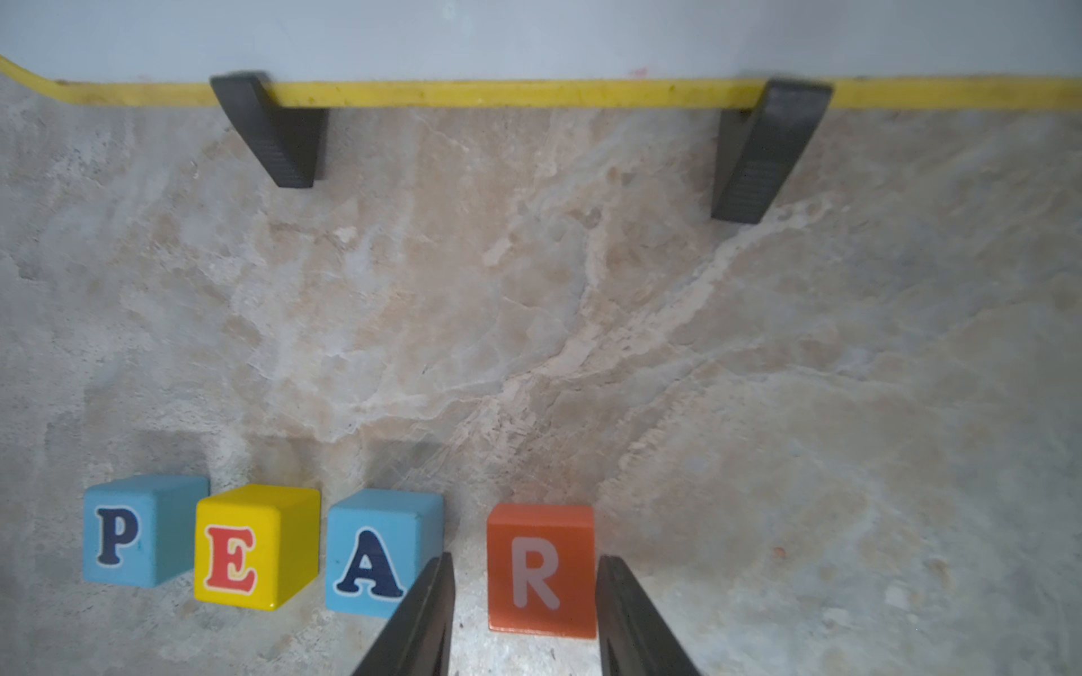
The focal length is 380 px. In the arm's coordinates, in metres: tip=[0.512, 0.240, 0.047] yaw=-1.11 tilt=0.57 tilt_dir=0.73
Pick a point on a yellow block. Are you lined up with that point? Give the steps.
Yellow block: pixel (257, 524)
Where the gripper would land: (534, 555)
Error right in the picture: about -0.086 m
Error up in the picture: about 0.002 m
Picture right, in the arm's axes = (cos(yaw), sin(yaw)) = (cos(-1.11), sin(-1.11)) = (0.445, -0.896)
Picture up, in the arm's axes = (-sin(yaw), cos(yaw)) = (0.896, 0.445)
Move = error right * picture right + error up * picture up = -0.086 * (0.445, -0.896) + 0.002 * (0.896, 0.445) = (-0.036, 0.078) m
Target = tip + move = (0.512, 0.240) + (-0.036, 0.078) = (0.476, 0.318) m
Length of the move = sqrt((-0.036)^2 + 0.078^2) = 0.086 m
Lined up (within 0.02 m)? 0.086 >= 0.02, so no
